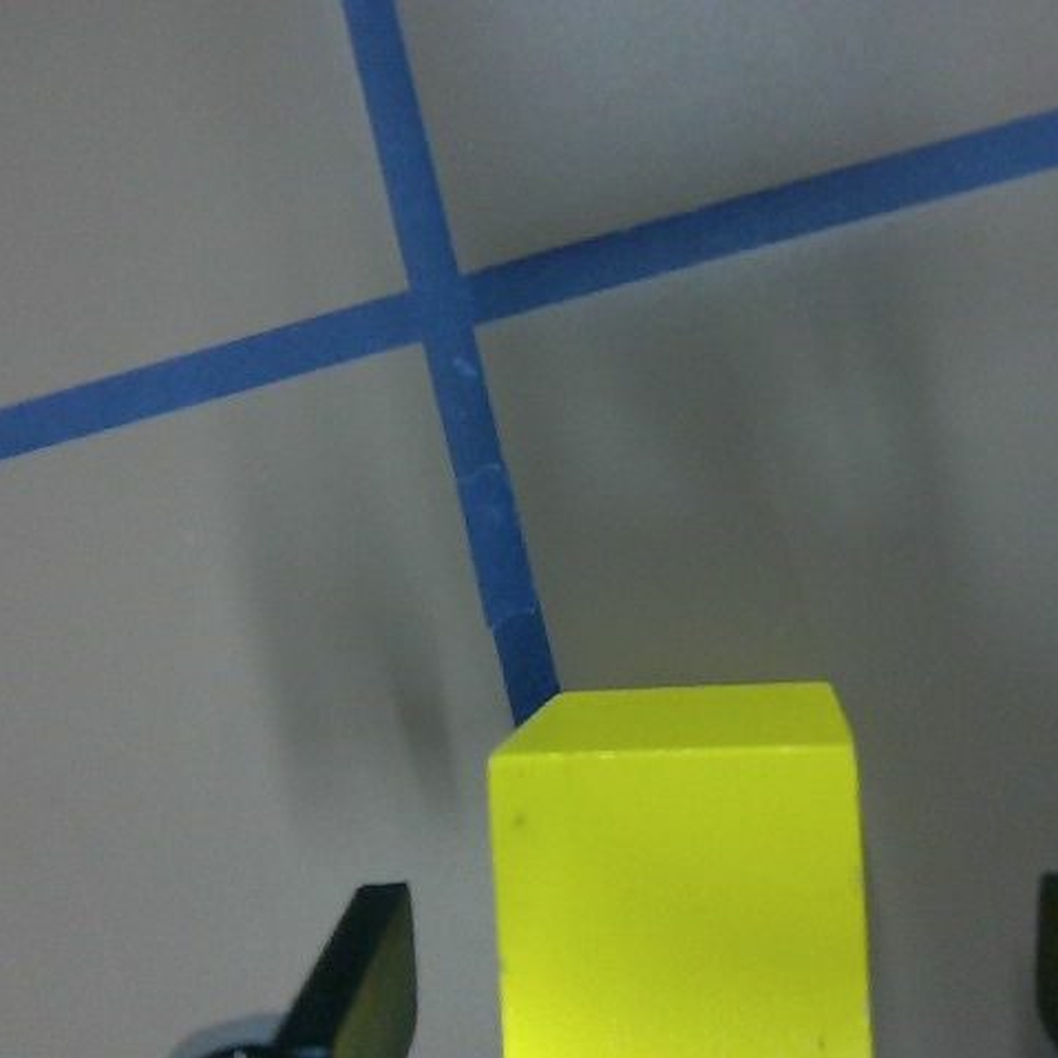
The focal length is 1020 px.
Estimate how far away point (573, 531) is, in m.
0.187
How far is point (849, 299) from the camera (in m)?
0.181
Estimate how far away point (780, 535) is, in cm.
18.3
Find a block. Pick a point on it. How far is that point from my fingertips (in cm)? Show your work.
Where the fingertips would meet: at (719, 901), depth ~ 16.0 cm
Block: at (674, 827), depth ~ 13.5 cm
Ahead = object depth - fingertip depth = 13.5 - 16.0 = -2.5 cm
Right of the fingertips ~ -0.8 cm
Down from the fingertips ~ -1.9 cm
Straight-line distance = sqrt(ahead**2 + right**2 + down**2) = sqrt((-2.5)**2 + (-0.8)**2 + (-1.9)**2) = 3.2 cm
